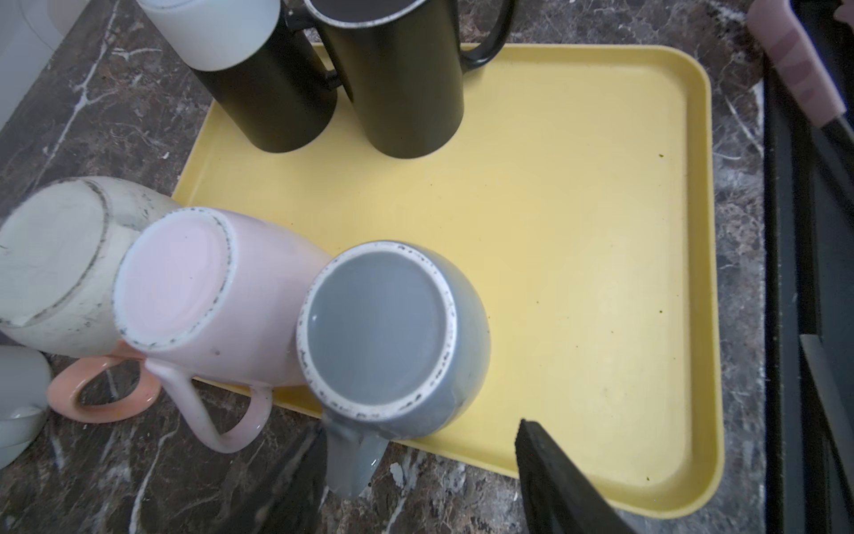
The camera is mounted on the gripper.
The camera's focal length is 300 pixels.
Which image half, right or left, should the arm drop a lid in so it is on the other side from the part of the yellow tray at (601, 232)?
Left.

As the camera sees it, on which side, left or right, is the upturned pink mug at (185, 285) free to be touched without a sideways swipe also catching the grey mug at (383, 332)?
Left.

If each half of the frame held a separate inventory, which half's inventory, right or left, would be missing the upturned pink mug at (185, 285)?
Right.

